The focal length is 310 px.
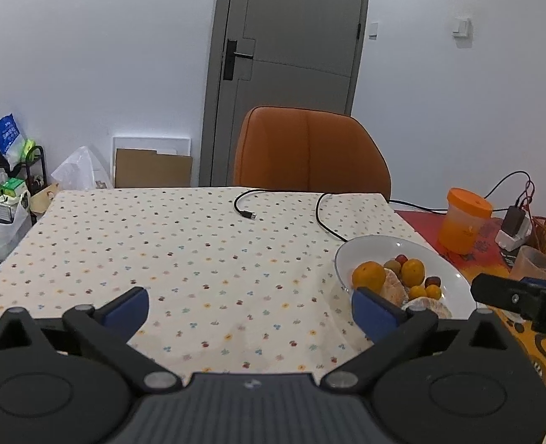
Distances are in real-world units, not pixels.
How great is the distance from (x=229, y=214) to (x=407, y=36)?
134.6 centimetres

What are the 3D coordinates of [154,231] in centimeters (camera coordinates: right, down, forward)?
(-17.8, 1.4, 44.3)

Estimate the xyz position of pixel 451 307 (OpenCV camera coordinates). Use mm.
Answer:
(244, 115, 359)

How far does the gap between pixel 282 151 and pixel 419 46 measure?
100.6cm

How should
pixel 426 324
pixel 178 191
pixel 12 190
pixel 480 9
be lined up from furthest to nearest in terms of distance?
pixel 12 190 → pixel 480 9 → pixel 178 191 → pixel 426 324

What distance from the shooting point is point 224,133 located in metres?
1.706

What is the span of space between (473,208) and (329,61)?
4.856 ft

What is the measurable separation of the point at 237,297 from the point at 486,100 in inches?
42.52

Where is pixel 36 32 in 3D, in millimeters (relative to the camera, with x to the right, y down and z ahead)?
(-1317, -1076, 1111)

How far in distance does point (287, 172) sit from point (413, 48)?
3.408 ft

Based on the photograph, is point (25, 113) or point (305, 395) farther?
point (25, 113)

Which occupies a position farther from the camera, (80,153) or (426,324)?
(80,153)

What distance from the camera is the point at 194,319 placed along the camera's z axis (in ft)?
1.011

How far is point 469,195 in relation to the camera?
1.739ft

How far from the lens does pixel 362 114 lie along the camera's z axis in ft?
5.580

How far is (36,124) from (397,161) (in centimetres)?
202.5

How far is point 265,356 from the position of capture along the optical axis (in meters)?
0.281

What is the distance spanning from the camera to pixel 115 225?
43.8 cm

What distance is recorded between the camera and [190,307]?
1.059 ft

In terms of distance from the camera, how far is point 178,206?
51.8 centimetres

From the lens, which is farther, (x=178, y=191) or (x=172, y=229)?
(x=178, y=191)

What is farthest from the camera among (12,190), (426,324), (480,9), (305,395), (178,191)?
(12,190)

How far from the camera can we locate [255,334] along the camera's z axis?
1.001 ft
